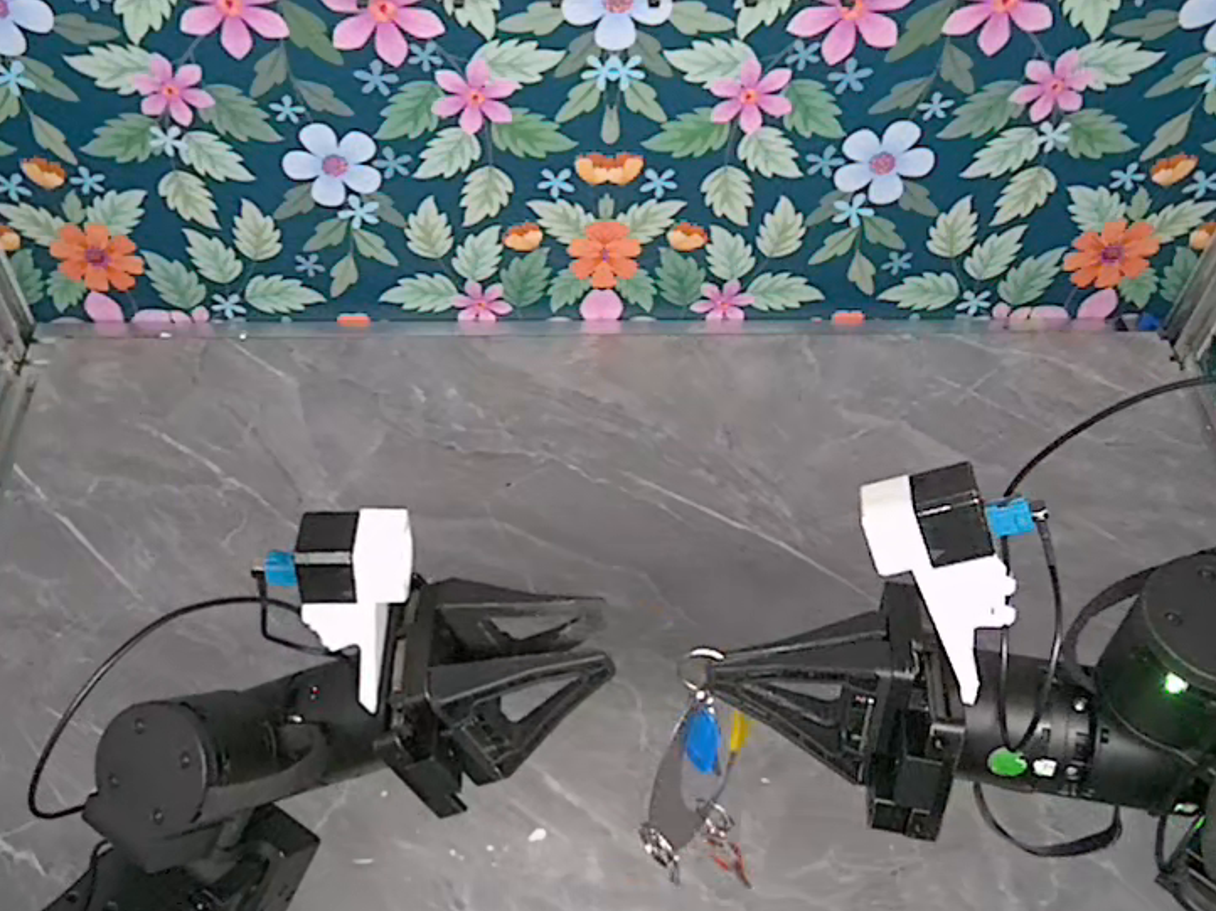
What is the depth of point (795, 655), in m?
0.531
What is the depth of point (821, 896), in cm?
88.3
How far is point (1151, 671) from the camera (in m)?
0.455
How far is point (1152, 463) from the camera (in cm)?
112.7
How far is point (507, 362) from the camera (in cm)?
120.5
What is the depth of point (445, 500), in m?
1.104
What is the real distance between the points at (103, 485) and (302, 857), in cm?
60.2
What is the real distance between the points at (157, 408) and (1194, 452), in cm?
97.5
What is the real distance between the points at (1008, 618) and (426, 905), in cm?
52.8
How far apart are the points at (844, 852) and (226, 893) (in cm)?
49.8
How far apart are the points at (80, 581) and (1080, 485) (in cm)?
88.6
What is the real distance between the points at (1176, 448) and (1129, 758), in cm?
74.5
